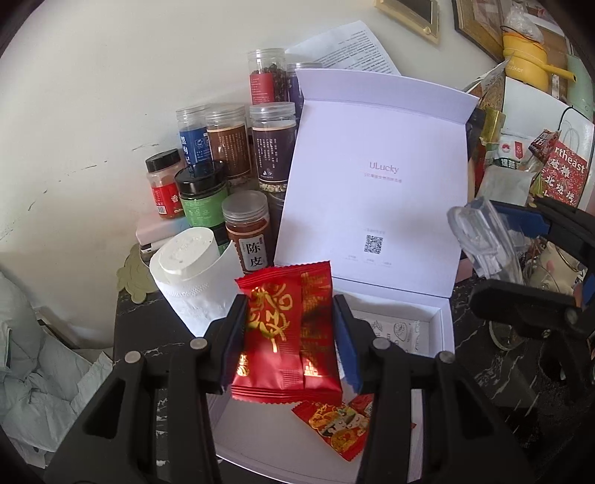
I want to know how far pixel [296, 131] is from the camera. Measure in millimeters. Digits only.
270
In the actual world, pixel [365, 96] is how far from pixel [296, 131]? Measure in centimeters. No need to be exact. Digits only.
10
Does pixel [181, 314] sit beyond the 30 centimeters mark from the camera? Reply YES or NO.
NO
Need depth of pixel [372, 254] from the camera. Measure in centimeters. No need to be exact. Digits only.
24
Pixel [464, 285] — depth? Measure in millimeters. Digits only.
292
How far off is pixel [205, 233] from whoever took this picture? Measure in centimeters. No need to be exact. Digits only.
22
